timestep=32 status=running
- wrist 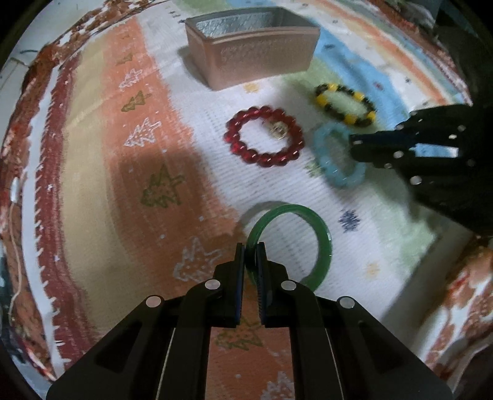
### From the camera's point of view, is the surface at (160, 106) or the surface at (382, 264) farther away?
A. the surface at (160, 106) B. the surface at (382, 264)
A. the surface at (160, 106)

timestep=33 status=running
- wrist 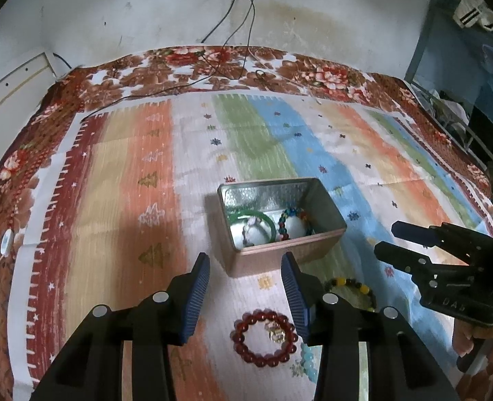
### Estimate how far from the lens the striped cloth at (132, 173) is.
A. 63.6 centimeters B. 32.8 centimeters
B. 32.8 centimeters

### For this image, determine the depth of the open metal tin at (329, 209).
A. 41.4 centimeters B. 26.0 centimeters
B. 26.0 centimeters

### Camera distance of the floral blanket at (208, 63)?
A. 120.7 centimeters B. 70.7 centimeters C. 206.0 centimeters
B. 70.7 centimeters

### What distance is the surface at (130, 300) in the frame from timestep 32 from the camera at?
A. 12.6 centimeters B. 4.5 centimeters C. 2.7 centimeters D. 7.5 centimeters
A. 12.6 centimeters

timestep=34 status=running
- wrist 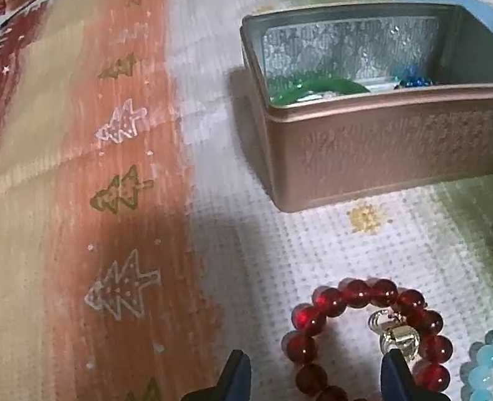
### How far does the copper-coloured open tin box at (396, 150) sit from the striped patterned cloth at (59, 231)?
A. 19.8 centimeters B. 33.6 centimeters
A. 19.8 centimeters

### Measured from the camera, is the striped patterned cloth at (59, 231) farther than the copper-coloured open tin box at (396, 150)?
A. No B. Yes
B. Yes

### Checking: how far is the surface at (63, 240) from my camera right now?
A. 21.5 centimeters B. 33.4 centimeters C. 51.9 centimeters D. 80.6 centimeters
A. 21.5 centimeters

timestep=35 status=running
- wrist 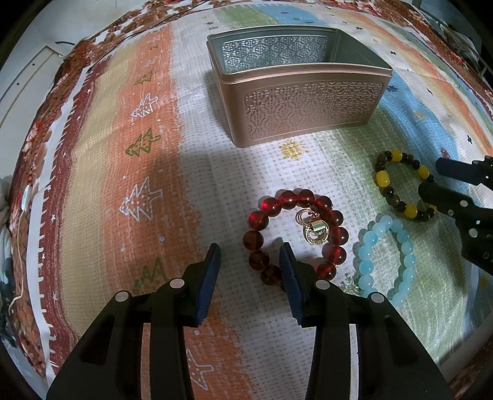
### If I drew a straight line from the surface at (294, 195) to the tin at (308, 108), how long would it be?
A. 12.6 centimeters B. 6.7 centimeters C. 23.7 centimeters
B. 6.7 centimeters

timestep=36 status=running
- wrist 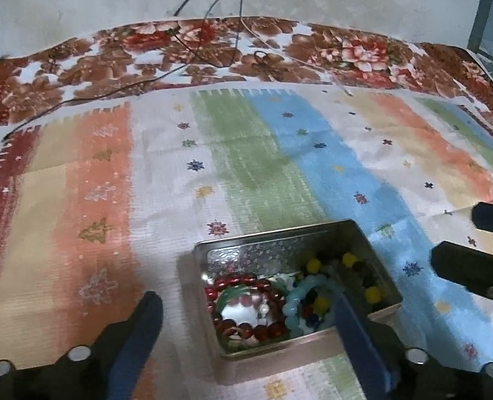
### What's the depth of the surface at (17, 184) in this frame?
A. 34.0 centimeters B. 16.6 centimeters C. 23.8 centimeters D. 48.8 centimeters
A. 34.0 centimeters

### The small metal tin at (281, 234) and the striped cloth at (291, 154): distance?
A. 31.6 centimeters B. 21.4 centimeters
B. 21.4 centimeters

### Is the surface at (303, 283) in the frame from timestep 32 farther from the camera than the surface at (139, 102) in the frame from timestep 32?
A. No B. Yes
A. No

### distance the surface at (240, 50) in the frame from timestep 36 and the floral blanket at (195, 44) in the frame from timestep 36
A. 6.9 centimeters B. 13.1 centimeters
B. 13.1 centimeters

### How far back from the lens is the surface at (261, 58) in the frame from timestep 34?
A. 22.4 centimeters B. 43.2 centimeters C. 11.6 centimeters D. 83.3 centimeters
A. 22.4 centimeters

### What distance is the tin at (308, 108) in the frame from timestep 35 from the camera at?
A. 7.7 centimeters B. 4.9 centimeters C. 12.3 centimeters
C. 12.3 centimeters

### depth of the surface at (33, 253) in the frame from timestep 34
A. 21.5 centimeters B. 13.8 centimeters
A. 21.5 centimeters

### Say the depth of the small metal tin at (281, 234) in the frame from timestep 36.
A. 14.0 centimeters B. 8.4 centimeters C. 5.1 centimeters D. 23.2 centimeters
D. 23.2 centimeters

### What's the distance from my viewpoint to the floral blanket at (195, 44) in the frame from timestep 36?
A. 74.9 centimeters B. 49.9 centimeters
A. 74.9 centimeters

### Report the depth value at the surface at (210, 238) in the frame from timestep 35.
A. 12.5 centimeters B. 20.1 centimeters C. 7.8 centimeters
A. 12.5 centimeters

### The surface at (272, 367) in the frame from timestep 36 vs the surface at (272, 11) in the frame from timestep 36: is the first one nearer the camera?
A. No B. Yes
B. Yes

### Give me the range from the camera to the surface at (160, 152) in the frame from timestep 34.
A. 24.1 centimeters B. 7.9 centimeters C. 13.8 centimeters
A. 24.1 centimeters

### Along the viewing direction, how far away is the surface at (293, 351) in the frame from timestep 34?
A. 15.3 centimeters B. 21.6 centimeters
A. 15.3 centimeters

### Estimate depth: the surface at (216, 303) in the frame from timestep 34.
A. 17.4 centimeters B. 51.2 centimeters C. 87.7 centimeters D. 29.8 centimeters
A. 17.4 centimeters

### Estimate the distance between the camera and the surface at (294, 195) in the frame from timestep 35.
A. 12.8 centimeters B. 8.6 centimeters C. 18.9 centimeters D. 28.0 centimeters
A. 12.8 centimeters

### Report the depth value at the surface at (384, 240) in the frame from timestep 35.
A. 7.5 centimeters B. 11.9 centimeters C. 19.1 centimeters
B. 11.9 centimeters

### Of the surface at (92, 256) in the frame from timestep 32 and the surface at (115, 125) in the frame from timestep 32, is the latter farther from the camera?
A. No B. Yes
B. Yes

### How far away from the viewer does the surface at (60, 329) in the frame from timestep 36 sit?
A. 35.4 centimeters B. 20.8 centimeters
B. 20.8 centimeters

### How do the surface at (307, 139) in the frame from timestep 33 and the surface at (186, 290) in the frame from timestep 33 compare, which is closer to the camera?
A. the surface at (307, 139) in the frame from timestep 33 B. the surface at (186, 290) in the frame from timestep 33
B. the surface at (186, 290) in the frame from timestep 33

